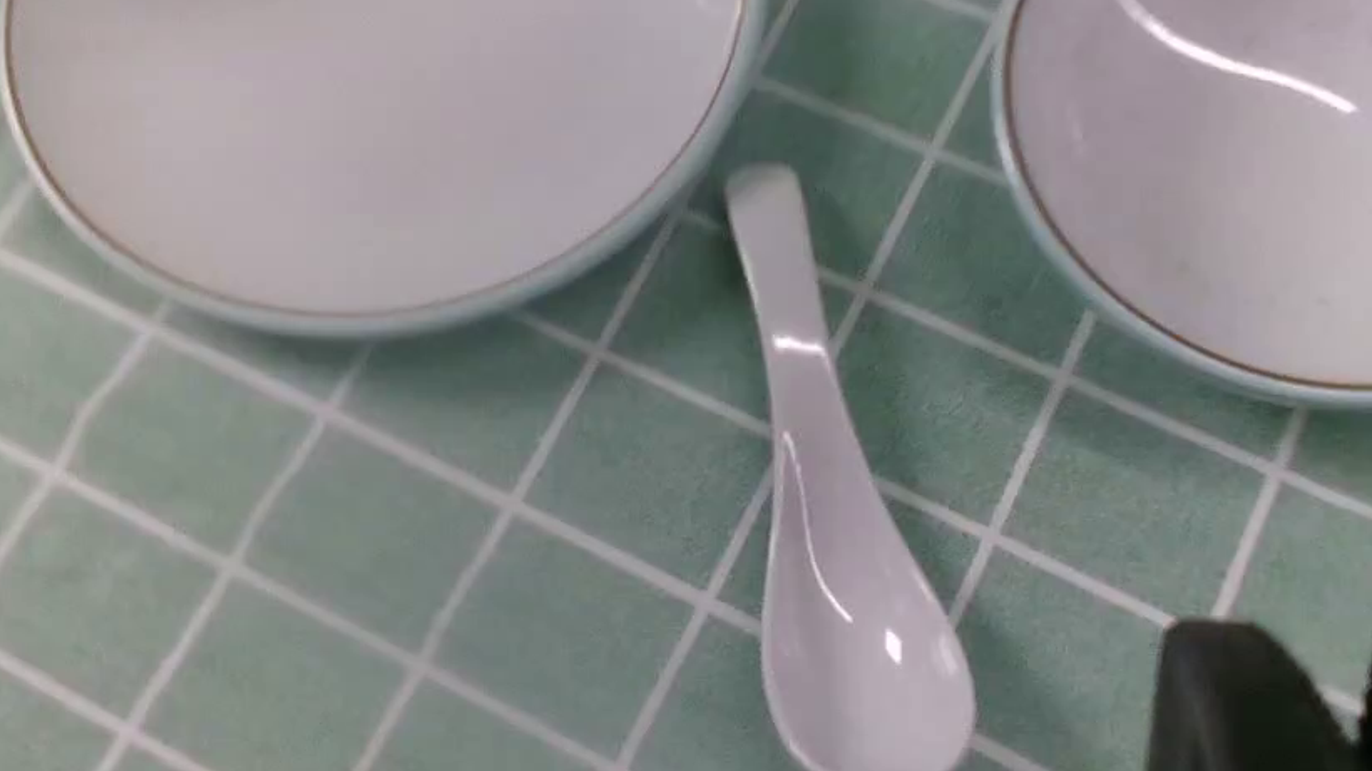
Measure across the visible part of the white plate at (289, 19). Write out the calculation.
Physical span ~ 18.0 cm
Opposite edges: (7, 19), (758, 19)
Span in the image = 758 - 7 = 751 px
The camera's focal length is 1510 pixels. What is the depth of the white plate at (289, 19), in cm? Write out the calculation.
Distance = focal length * physical span / span in the image = 1510 * 18.0 / 751 = 36.2 cm
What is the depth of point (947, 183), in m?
0.36
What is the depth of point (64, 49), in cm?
36.6
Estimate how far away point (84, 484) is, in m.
0.34
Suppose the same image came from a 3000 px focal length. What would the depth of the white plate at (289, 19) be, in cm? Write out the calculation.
Distance = focal length * physical span / span in the image = 3000 * 18.0 / 751 = 71.9 cm
